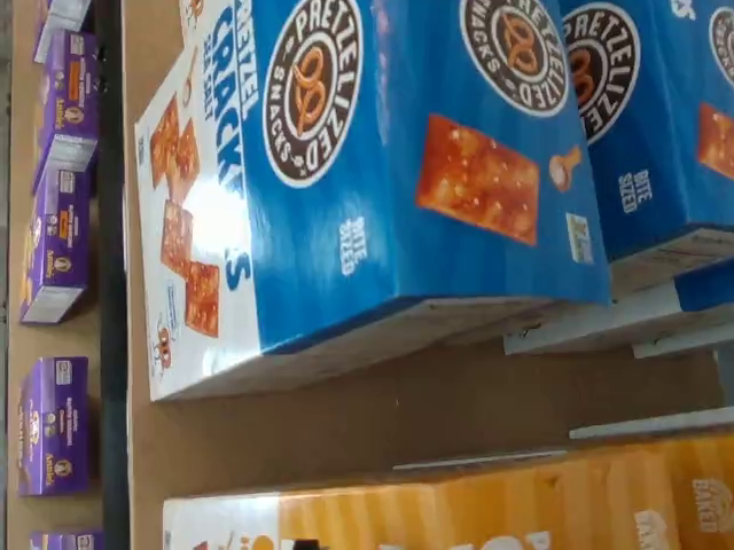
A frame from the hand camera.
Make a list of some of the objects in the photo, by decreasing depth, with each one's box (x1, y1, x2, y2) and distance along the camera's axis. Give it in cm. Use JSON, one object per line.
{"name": "purple snack box", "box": [32, 30, 99, 192], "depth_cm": 80.2}
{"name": "purple snack box", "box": [21, 170, 89, 324], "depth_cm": 75.1}
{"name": "purple snack box", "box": [18, 358, 88, 496], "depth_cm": 71.4}
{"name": "blue cracker box", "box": [505, 260, 734, 356], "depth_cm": 33.4}
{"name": "blue cracker box", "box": [560, 0, 734, 292], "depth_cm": 23.9}
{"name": "blue cracker box", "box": [135, 0, 609, 399], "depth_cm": 18.4}
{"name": "orange cracker box", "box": [164, 450, 679, 550], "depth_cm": 15.8}

